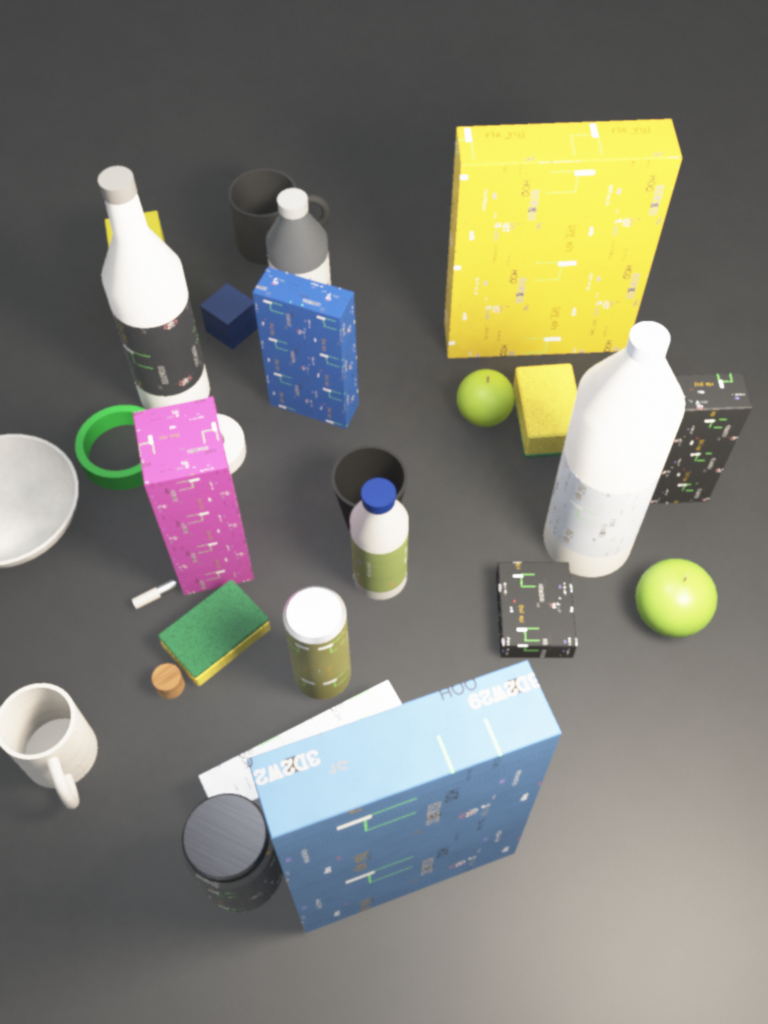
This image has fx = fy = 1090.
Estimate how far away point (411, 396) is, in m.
1.194
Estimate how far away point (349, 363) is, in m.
1.100
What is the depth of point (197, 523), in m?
0.966
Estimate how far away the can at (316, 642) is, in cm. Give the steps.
True size ≈ 5.0 cm
Opposite edges: (288, 646), (347, 639)
Size in the image = √((347 − 288)² + (646 − 639)²) = 59 px
Distance from the camera = focal length × true size / size in the image = 1090 × 5.0 / 59 = 92.4 cm
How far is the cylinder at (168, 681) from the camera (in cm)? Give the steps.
True size ≈ 3.0 cm
Opposite edges: (161, 666), (176, 696)
Size in the image = √((176 − 161)² + (696 − 666)²) = 34 px
Distance from the camera = focal length × true size / size in the image = 1090 × 3.0 / 34 = 96.2 cm
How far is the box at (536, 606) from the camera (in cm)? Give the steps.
True size ≈ 9.3 cm
Opposite edges: (536, 562), (536, 657)
Size in the image = 657 − 562 = 95 px
Distance from the camera = focal length × true size / size in the image = 1090 × 9.3 / 95 = 106.7 cm
